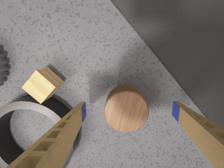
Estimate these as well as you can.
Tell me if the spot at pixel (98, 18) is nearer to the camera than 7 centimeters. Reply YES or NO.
NO.
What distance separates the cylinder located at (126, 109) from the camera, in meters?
Approx. 0.138 meters.
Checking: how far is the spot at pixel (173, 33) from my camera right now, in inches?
Approx. 5.7 inches.
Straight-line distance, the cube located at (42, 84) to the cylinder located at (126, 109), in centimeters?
Approx. 8.1 centimeters.
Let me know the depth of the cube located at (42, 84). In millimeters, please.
Approx. 137 millimeters.
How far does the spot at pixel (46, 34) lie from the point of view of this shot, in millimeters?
Approx. 149 millimeters.
